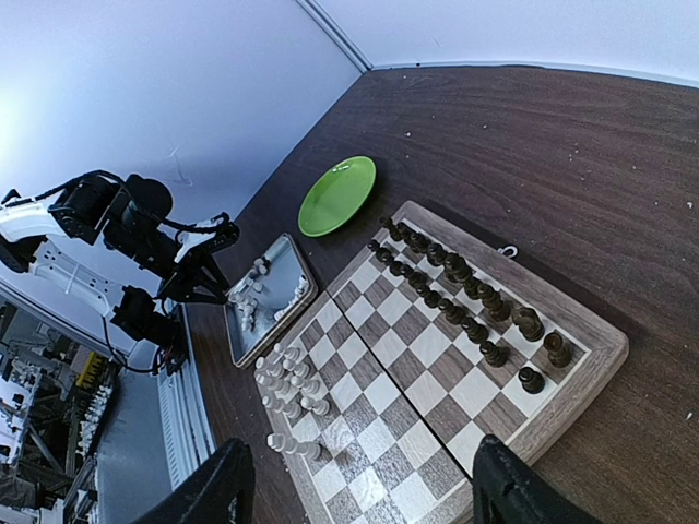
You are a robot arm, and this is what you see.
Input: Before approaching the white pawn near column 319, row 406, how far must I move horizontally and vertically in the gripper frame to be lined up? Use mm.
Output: 36mm to the left, 172mm down
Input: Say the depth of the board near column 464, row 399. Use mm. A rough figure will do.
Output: 256mm
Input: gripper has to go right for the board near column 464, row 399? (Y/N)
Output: Y
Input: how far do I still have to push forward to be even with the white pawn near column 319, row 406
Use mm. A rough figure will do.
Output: 184mm
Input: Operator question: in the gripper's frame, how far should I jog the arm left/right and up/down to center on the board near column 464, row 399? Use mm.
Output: 79mm to the right, 111mm down
